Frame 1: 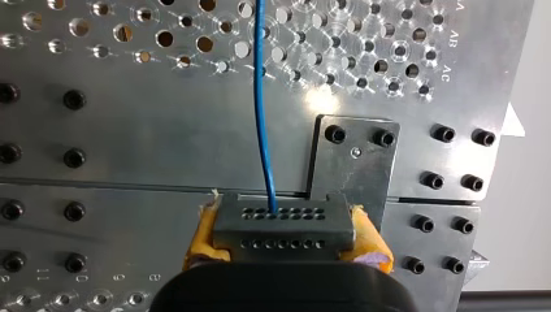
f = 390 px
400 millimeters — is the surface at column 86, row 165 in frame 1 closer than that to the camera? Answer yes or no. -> yes
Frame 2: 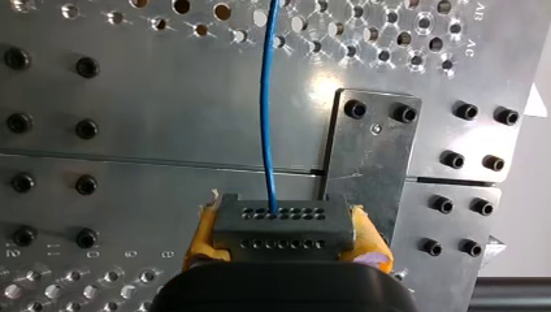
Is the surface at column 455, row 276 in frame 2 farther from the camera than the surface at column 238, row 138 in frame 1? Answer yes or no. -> yes
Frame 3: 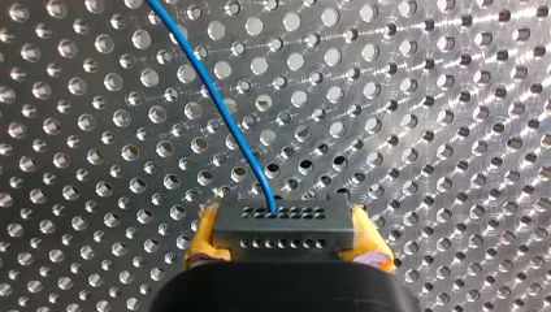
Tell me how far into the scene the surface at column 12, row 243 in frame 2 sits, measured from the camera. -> 209 millimeters
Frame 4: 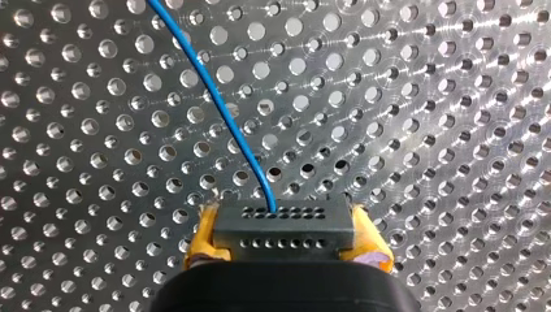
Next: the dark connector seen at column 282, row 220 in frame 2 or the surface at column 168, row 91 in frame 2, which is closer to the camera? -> the dark connector seen at column 282, row 220 in frame 2
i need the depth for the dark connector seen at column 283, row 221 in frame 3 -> 117 millimeters
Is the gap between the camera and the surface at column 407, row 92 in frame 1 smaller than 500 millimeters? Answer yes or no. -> yes
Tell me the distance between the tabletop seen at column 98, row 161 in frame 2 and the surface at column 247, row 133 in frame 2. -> 80 millimeters
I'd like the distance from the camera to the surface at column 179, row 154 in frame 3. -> 227 millimeters
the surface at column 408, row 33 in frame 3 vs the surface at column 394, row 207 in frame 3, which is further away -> the surface at column 394, row 207 in frame 3
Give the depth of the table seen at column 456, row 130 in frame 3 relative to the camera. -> 225 millimeters
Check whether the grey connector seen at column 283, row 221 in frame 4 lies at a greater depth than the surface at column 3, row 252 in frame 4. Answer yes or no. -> no
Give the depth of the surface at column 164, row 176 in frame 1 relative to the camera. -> 218 millimeters
